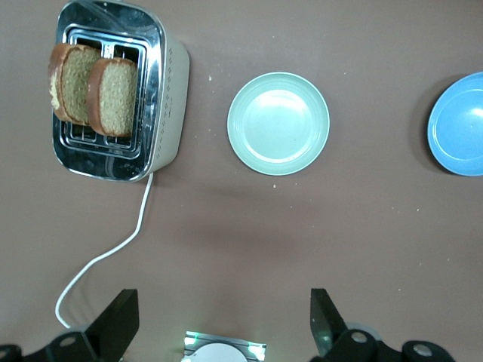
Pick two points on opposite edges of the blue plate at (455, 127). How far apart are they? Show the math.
Actual size ~ 17.6 cm
Edge pixels: (455, 82), (455, 173)
Size in pixels = 173 - 82 = 91 px
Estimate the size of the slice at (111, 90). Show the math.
Actual size ~ 10.2 cm
Edge pixels: (108, 135), (114, 57)
Size in pixels = sqrt((114 - 108)**2 + (135 - 57)**2) = 78 px
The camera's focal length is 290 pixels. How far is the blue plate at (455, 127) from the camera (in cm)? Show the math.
Depth = focal length * actual size / size in pixels = 290 * 17.6 / 91 = 56.1 cm
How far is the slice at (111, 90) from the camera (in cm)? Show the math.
Depth = focal length * actual size / size in pixels = 290 * 10.2 / 78 = 37.9 cm
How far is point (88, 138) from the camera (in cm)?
43.0
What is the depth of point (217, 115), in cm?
58.8
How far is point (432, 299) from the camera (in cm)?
66.6
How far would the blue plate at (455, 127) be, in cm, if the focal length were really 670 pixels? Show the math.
Depth = focal length * actual size / size in pixels = 670 * 17.6 / 91 = 129.6 cm
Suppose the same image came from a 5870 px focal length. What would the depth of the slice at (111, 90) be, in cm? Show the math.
Depth = focal length * actual size / size in pixels = 5870 * 10.2 / 78 = 767.6 cm
